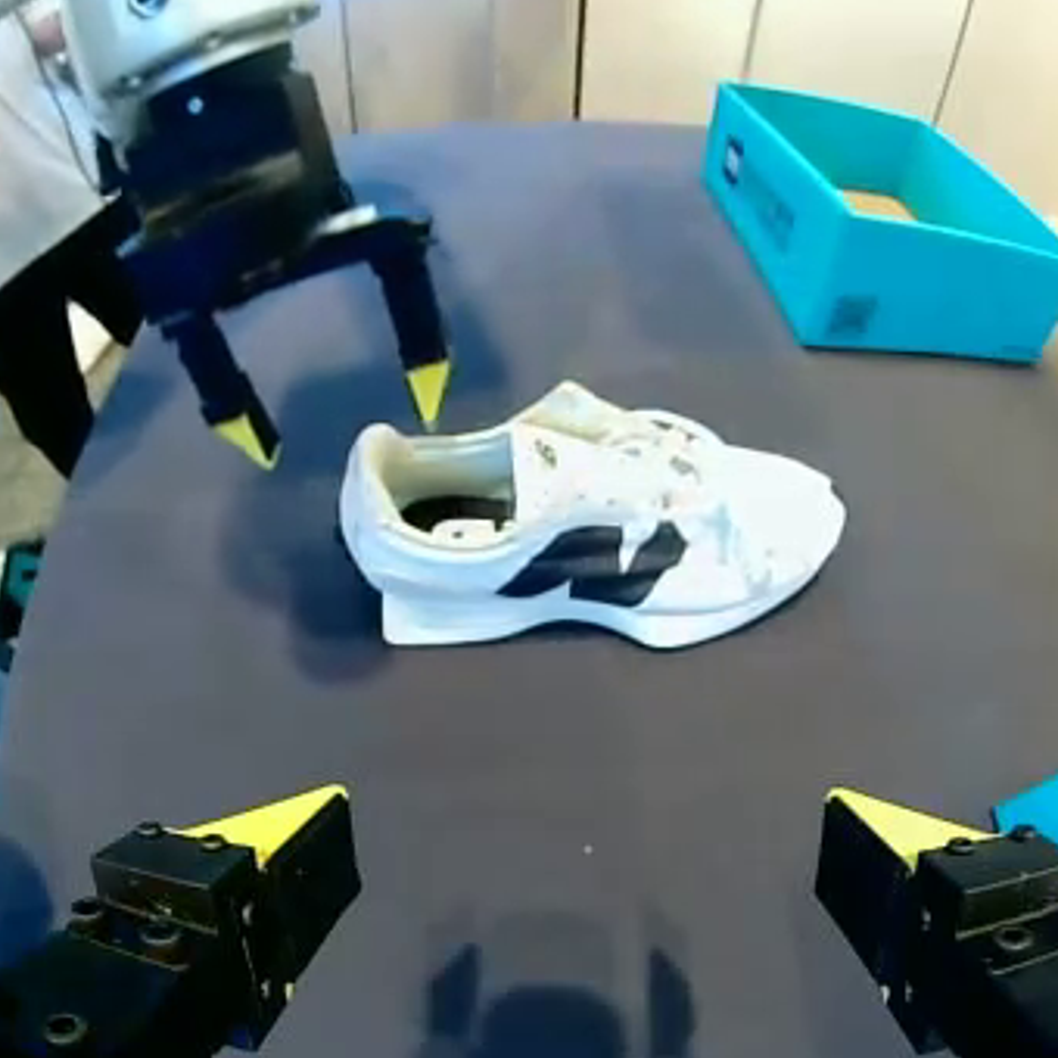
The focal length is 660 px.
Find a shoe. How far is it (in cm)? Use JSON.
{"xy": [592, 524], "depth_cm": 32.0}
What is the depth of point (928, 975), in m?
0.067
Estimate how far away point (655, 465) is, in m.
0.339
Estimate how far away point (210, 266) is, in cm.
17.2
